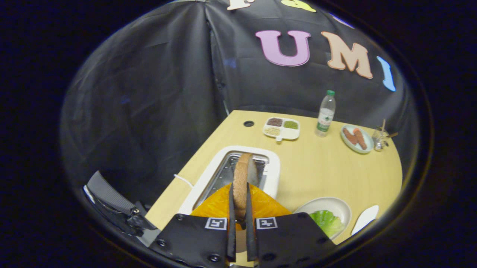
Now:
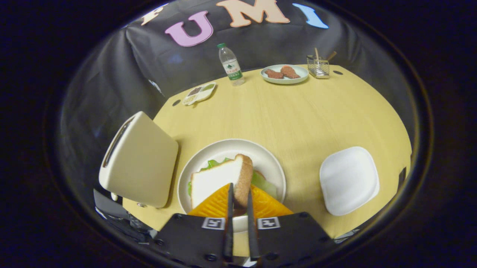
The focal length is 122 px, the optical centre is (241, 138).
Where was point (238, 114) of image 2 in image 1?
[327, 174]
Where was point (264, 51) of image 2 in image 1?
[342, 103]
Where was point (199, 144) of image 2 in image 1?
[294, 196]
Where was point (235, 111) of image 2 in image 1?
[324, 169]
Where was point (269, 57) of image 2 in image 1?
[343, 109]
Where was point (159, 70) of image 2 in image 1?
[236, 75]
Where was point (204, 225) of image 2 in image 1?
on the gripper
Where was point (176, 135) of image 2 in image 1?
hidden
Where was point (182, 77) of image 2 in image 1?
[258, 95]
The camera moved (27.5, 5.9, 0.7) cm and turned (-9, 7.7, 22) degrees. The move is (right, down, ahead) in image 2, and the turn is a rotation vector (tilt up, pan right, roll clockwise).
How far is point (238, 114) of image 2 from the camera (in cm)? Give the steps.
In image 1: (327, 174)
Lens distortion: too large to triangulate
Depth by eye ≈ 36.5 cm
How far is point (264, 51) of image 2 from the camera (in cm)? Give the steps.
In image 1: (342, 103)
Lens distortion: too large to triangulate
Depth by eye ≈ 56.1 cm
